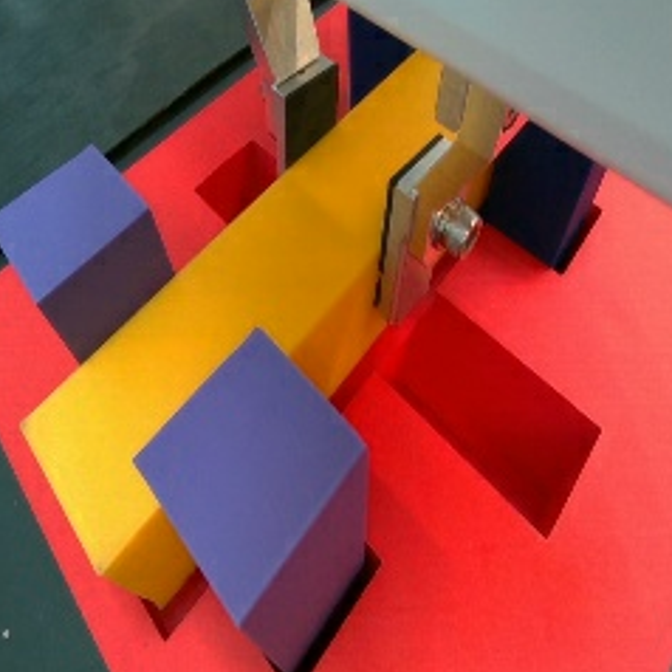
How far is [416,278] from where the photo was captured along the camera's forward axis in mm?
125

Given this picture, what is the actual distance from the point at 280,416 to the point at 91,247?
0.058 metres

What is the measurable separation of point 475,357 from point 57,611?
177 millimetres

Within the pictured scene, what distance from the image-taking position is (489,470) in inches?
7.12

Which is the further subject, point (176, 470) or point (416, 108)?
point (416, 108)

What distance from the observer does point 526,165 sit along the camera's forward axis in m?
0.150

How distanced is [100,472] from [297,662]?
2.34 inches

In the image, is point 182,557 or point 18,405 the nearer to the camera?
point 182,557

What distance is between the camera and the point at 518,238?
16.8 centimetres

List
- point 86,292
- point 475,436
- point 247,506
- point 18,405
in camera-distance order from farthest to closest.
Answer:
point 475,436, point 18,405, point 86,292, point 247,506

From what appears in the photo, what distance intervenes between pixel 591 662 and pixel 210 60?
0.328 meters

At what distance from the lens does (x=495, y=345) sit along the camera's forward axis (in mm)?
153

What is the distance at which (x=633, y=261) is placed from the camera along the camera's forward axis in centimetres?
16.3

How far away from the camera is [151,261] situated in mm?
115

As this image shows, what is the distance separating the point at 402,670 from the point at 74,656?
12.8 centimetres

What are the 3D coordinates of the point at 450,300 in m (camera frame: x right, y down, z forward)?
(0.041, -0.009, 0.159)

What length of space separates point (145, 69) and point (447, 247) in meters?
0.264

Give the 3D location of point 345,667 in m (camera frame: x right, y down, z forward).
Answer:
(0.002, 0.063, 0.110)

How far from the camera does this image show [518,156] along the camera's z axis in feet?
0.496

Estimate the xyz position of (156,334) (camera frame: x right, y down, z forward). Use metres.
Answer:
(-0.047, 0.000, 0.113)

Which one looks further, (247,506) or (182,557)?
(182,557)

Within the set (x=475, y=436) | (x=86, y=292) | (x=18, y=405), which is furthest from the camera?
(x=475, y=436)

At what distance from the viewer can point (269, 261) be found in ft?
0.395
